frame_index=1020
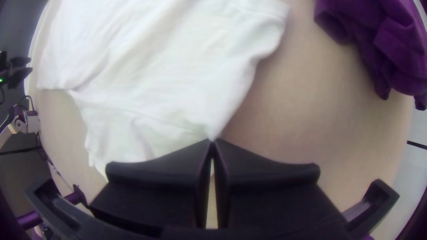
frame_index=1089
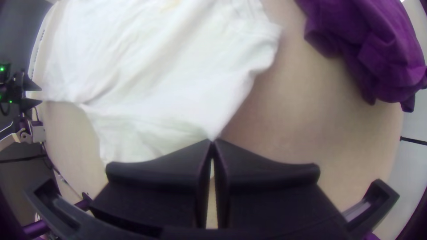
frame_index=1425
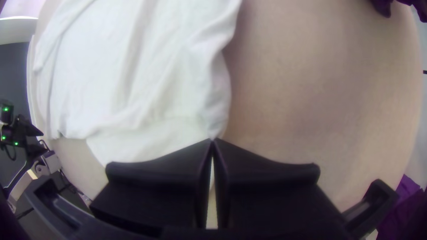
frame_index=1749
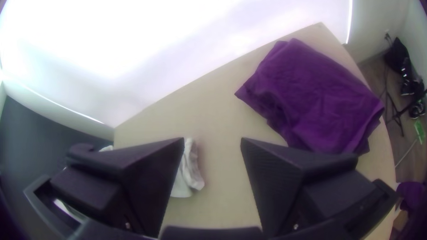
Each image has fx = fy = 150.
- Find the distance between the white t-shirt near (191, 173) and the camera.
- 43.5 centimetres
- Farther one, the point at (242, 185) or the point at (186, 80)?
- the point at (186, 80)
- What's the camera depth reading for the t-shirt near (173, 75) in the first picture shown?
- 14.6 centimetres
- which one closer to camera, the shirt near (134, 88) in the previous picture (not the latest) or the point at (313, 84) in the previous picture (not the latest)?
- the point at (313, 84) in the previous picture (not the latest)
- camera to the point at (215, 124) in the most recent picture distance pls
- 45.7 centimetres
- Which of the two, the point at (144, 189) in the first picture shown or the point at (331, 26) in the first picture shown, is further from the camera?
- the point at (331, 26) in the first picture shown
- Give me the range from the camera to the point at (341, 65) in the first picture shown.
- 11.8 centimetres
